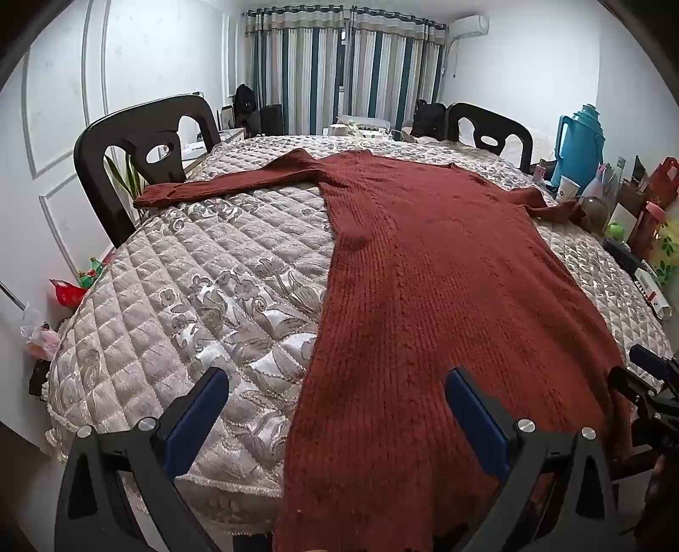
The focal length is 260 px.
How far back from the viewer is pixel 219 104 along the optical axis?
240.2cm

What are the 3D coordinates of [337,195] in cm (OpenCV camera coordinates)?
(0.3, -12.1, 31.0)

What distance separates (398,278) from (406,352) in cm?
6.7

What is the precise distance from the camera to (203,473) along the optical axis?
0.100 meters

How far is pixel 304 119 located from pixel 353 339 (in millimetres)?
4446

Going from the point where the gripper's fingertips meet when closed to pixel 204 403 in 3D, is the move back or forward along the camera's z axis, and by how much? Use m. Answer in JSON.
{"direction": "back", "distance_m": 0.046}

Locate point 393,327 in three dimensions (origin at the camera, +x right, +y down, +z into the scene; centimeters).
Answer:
(3.8, 2.3, 16.7)

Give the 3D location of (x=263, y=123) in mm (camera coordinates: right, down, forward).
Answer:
(-1054, -2478, 3166)

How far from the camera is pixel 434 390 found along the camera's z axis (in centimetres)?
13.4

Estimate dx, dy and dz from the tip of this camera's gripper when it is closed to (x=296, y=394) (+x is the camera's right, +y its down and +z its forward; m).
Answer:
(-0.022, 0.024, 0.010)

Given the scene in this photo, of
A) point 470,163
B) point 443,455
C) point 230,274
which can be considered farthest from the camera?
point 470,163

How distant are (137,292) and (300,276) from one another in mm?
155

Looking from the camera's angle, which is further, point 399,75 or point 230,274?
point 399,75

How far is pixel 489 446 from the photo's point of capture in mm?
65

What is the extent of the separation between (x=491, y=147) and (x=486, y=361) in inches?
36.22

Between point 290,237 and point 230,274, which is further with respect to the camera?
point 290,237

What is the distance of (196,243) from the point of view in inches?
9.61

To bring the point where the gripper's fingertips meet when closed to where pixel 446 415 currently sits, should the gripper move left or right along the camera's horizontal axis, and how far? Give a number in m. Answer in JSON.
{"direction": "right", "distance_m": 0.060}

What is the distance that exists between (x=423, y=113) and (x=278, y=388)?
3591mm

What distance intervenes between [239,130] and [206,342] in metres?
3.097

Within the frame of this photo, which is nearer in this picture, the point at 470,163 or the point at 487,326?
the point at 487,326

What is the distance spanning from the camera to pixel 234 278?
0.207 m

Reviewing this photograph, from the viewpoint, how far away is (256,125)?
9.976 feet

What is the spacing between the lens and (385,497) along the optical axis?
93mm

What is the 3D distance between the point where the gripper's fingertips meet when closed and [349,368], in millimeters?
17

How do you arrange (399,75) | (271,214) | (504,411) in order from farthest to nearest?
(399,75)
(271,214)
(504,411)

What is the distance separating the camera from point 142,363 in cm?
14.2
